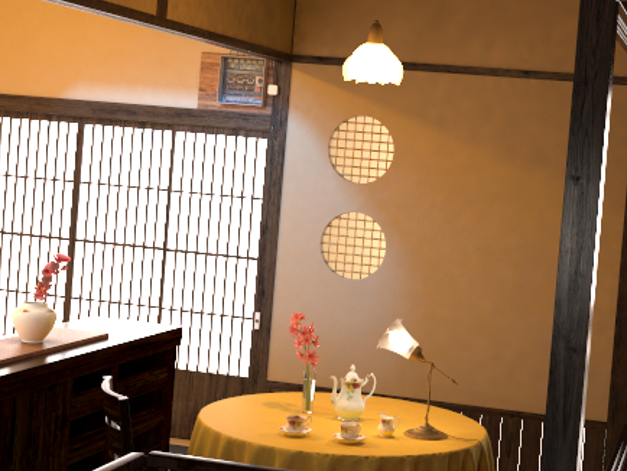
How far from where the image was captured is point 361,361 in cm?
798

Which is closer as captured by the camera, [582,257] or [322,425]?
[582,257]

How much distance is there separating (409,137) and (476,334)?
127 centimetres

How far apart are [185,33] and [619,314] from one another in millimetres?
3014

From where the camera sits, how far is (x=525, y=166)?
761 centimetres

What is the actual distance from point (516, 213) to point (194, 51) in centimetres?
231

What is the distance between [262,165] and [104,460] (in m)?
4.39

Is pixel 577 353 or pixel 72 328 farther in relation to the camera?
pixel 72 328

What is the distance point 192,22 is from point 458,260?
227 cm

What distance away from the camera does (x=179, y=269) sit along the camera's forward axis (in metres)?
10.3

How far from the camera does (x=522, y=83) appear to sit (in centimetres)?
759

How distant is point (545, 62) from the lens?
7.54 m

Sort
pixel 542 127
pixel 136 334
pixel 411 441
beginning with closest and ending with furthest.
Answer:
pixel 411 441, pixel 136 334, pixel 542 127

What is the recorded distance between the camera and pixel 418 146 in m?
7.81

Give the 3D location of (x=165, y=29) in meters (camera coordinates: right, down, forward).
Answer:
(-0.72, -1.01, 6.34)

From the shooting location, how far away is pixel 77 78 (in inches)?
335

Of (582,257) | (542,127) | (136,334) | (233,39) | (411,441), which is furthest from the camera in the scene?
(542,127)

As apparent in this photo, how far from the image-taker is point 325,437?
18.2 ft

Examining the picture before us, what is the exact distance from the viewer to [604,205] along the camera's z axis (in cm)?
747

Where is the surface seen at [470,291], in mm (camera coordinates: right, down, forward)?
(951, 338, 7746)

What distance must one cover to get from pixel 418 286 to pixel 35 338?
2840 mm

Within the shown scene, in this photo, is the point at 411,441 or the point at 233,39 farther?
the point at 233,39

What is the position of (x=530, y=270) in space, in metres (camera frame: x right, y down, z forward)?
(1.30, 0.21, 7.62)
